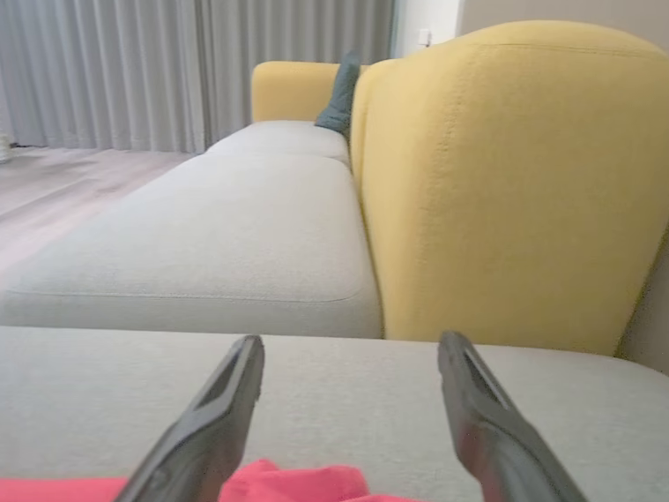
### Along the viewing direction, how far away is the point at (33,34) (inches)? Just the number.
138

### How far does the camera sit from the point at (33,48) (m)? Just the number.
3.53

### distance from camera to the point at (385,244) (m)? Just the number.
0.69

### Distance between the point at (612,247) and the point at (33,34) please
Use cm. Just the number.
429

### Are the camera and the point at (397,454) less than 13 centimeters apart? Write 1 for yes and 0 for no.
0

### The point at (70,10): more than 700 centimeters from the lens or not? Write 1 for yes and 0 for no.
0

